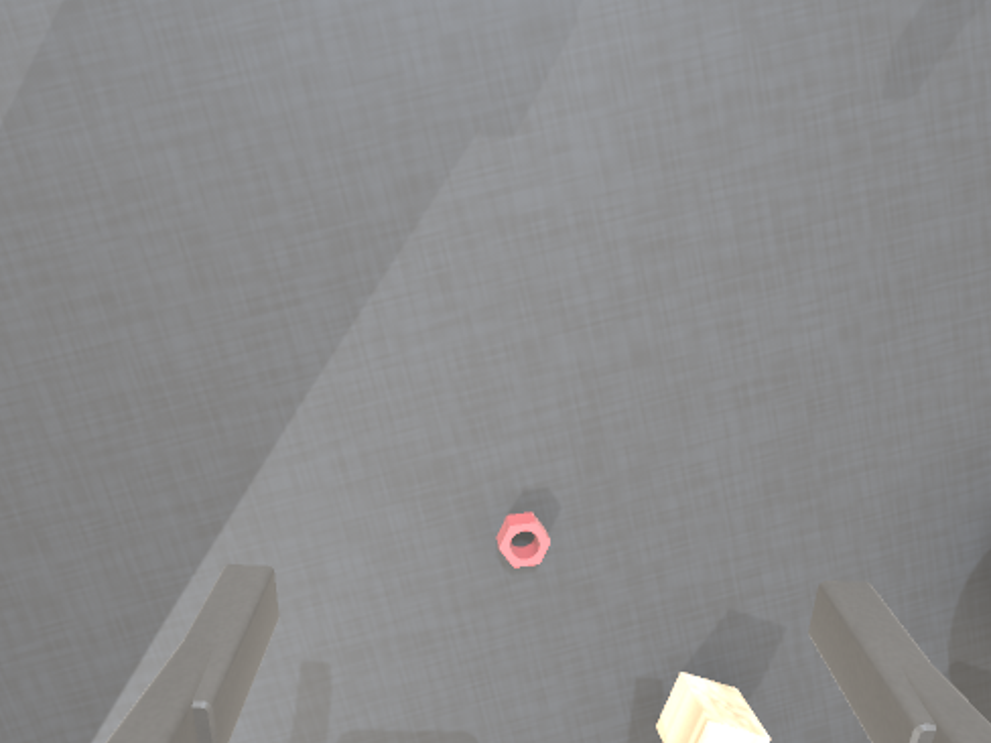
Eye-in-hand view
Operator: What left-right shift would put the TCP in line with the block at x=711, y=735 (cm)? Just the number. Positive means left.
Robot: -5.5
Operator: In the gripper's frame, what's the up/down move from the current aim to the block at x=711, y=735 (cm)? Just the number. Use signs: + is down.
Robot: 9.3
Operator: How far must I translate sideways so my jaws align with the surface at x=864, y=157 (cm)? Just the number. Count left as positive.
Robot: -9.4
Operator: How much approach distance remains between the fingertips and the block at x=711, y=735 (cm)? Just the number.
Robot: 5.3
